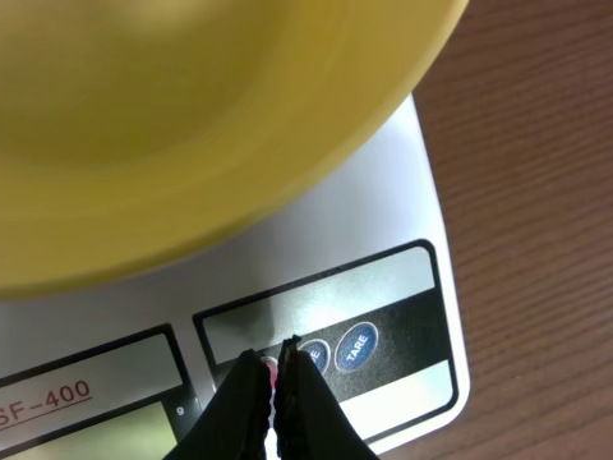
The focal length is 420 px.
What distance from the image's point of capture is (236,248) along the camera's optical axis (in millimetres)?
102

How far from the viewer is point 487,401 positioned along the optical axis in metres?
0.151

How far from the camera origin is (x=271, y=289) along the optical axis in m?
0.106

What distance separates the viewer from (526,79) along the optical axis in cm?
14.9

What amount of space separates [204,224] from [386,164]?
7.8cm

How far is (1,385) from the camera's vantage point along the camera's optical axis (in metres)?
0.090

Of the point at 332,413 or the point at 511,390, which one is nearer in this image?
the point at 332,413

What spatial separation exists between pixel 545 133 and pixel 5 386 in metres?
0.180

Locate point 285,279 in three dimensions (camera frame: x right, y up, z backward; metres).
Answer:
(-0.006, -0.013, -0.107)

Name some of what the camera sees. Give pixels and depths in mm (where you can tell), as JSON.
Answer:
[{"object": "red button", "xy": [272, 371]}, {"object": "blue TARE button", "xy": [358, 345], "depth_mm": 116}]

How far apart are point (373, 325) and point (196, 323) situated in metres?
0.048

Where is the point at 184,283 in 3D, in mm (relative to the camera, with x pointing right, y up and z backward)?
(-30, -13, -99)

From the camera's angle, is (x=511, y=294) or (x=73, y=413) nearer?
(x=73, y=413)

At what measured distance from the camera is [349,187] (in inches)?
4.29

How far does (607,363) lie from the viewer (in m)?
0.164

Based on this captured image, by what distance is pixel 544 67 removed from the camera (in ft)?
0.495

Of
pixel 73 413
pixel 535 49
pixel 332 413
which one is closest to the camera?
pixel 332 413

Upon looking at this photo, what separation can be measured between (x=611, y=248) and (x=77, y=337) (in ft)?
0.597
